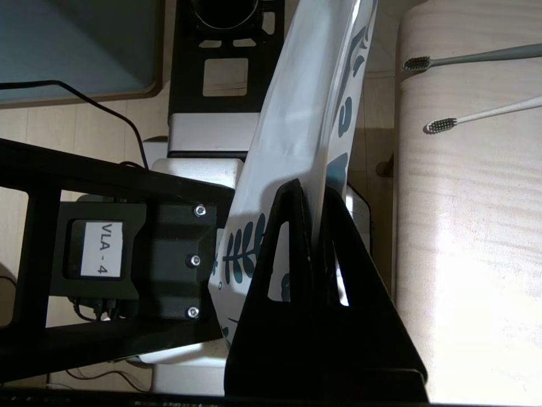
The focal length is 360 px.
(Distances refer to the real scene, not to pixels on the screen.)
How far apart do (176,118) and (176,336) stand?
1.239 feet

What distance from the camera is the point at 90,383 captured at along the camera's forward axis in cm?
126.0

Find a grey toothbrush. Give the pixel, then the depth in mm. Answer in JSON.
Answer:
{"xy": [506, 53], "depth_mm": 350}

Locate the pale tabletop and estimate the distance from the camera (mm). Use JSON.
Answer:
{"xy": [506, 254], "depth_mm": 326}

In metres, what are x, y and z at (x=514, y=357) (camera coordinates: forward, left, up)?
(0.314, -0.211, -0.134)

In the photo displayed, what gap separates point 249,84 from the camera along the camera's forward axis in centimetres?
51.6

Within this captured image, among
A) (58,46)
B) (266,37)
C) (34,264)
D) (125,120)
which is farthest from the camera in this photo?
(125,120)

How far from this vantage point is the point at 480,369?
31.7cm

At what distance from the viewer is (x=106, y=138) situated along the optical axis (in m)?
1.430

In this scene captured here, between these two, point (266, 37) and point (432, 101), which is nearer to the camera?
point (432, 101)

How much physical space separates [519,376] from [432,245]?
0.131 meters

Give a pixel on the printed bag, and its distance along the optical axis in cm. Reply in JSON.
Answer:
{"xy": [302, 112], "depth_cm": 13.7}

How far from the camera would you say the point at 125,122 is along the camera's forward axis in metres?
1.427

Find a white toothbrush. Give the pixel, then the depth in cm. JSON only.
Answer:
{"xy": [522, 104], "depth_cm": 34.1}

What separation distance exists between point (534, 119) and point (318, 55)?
0.307 m

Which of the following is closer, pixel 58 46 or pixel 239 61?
pixel 239 61

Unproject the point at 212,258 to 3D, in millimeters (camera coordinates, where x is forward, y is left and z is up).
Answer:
(221, 36, -32)

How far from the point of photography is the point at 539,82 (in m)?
0.342

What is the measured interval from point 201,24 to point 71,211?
313 millimetres

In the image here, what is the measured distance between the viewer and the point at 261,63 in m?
0.521

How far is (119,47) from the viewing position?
1.122 metres
